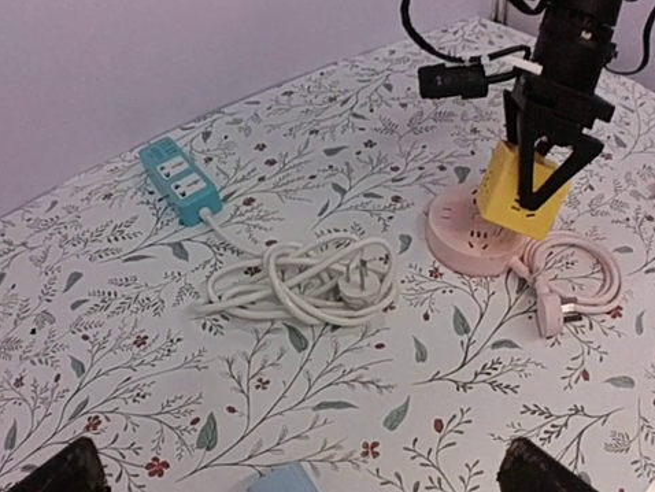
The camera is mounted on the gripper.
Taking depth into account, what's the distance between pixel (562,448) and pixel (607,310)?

141 mm.

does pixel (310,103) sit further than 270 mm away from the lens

Yes.

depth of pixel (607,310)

373 mm.

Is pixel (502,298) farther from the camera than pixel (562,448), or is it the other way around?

Pixel (502,298).

